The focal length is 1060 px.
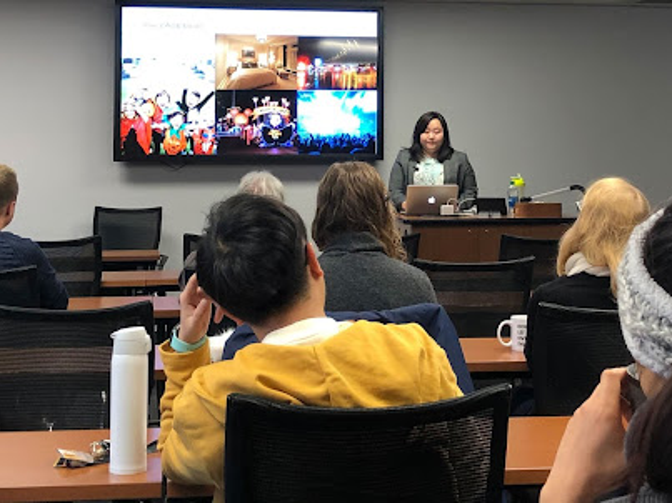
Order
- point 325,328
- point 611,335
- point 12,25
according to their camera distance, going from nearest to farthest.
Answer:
point 325,328 < point 611,335 < point 12,25

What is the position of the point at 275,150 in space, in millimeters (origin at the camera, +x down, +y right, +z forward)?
(-795, -473, 8374)

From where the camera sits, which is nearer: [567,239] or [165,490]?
[165,490]

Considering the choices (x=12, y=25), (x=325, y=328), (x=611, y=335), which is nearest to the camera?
(x=325, y=328)

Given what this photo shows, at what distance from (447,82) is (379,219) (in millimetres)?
5782

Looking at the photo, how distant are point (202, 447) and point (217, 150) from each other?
670 cm

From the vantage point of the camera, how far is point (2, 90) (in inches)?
328

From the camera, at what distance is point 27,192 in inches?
331

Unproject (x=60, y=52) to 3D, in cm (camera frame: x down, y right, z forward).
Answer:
(-157, -216, 834)

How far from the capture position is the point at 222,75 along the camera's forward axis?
8240 millimetres

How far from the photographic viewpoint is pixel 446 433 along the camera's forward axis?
1.69 m

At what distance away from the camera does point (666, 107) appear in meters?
9.26

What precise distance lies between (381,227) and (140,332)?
55.9 inches

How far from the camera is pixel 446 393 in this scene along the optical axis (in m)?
1.84

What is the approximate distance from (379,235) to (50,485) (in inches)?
61.5

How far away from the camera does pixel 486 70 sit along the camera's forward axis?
890 centimetres

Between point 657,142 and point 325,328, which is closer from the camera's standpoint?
point 325,328

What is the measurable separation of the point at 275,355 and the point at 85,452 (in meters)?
0.63

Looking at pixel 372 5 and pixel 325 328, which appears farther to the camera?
pixel 372 5

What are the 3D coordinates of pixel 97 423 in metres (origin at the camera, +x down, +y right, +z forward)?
(0.47, -0.65, 2.91)

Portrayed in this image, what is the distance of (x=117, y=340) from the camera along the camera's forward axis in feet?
6.32

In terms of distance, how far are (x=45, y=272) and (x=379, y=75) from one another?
4947mm

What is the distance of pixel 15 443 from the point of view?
2.21 m
